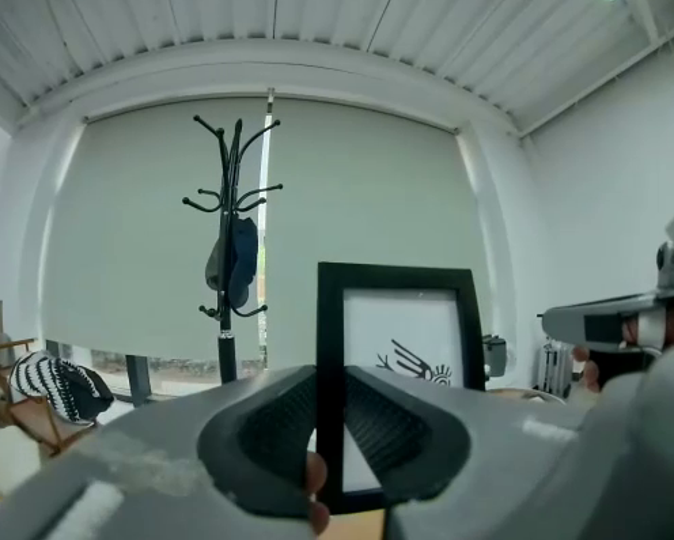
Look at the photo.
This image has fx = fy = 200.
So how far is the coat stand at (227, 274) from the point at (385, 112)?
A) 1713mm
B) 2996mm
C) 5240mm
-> A) 1713mm
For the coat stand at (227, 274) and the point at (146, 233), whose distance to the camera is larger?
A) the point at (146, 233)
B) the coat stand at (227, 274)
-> A) the point at (146, 233)
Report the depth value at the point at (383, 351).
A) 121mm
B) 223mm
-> A) 121mm
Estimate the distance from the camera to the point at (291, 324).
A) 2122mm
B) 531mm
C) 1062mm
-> C) 1062mm
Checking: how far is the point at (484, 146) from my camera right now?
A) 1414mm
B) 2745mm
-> A) 1414mm
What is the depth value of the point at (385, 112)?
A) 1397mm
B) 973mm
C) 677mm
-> A) 1397mm
